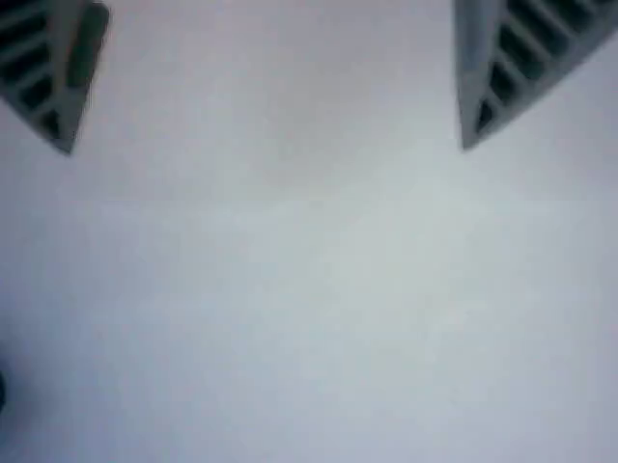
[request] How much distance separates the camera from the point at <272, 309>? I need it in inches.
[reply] The camera is 6.4in from the point at <272, 309>.
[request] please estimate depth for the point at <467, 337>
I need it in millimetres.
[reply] I'd estimate 156mm.
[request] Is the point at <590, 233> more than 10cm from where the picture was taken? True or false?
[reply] true
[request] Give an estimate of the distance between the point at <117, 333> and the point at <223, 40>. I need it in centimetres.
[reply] Around 14.3cm.
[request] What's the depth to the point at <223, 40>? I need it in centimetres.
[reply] That's 21.3cm.
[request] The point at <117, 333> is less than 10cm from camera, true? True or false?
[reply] false
